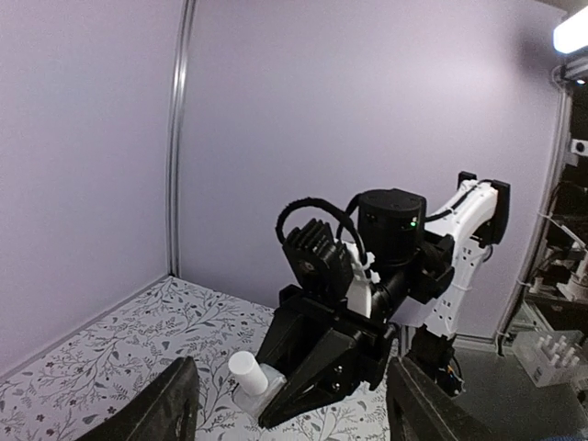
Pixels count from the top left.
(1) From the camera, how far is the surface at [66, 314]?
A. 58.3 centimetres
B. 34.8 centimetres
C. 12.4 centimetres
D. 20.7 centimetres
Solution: A
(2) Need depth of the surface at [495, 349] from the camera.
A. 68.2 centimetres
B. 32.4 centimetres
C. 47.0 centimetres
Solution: A
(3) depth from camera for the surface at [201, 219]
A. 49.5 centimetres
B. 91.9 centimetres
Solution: B
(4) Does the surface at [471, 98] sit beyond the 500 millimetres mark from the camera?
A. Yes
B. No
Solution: A
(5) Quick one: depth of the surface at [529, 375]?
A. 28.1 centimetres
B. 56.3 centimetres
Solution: B
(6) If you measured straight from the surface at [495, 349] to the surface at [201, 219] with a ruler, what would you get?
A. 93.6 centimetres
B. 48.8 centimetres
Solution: A
